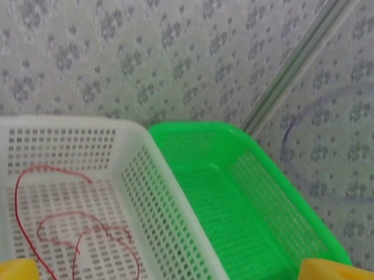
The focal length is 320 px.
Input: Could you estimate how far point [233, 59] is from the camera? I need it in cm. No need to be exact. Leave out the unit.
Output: 70
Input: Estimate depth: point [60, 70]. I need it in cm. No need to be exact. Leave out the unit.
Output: 51
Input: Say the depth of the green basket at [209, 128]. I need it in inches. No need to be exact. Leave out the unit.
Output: 26
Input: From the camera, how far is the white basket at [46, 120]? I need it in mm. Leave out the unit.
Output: 455
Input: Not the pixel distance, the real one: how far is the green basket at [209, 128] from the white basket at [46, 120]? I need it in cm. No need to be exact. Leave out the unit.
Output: 32
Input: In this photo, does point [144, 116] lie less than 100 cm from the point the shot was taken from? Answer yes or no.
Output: yes
